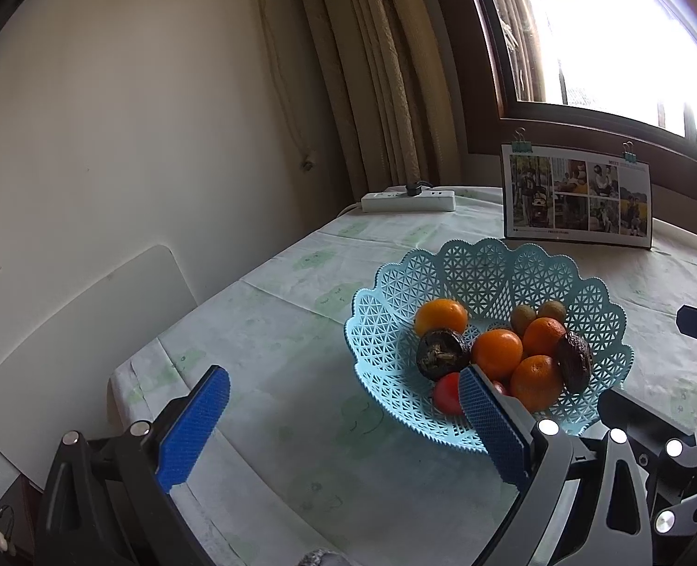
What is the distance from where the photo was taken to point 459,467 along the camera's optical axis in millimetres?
142

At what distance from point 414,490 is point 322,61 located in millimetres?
986

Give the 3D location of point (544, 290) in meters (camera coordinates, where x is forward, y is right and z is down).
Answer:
(0.224, 0.185, 0.006)

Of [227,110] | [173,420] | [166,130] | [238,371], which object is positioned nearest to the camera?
[173,420]

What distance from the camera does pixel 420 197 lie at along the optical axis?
518 millimetres

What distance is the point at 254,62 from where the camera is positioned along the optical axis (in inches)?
23.32

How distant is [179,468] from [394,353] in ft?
0.588

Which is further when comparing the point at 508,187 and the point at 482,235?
the point at 482,235

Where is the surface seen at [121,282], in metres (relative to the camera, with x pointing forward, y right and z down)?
(0.486, -0.499, -0.003)

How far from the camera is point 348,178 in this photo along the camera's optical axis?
94.4 cm

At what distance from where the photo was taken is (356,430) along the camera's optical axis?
18.3cm

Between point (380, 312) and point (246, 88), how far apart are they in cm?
72.7

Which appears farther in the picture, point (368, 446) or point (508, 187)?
point (508, 187)

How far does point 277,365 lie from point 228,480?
0.119 metres

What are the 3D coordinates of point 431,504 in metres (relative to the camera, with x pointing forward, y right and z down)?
(0.126, 0.050, 0.130)

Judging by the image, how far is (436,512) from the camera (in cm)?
12.0

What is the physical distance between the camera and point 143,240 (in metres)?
0.518

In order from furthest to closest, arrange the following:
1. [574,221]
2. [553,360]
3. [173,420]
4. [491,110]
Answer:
[491,110], [574,221], [553,360], [173,420]

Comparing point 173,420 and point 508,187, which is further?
point 508,187

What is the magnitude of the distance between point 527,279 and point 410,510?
0.224m

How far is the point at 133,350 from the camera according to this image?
51.9 cm

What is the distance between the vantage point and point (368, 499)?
137mm

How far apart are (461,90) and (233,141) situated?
2.242ft
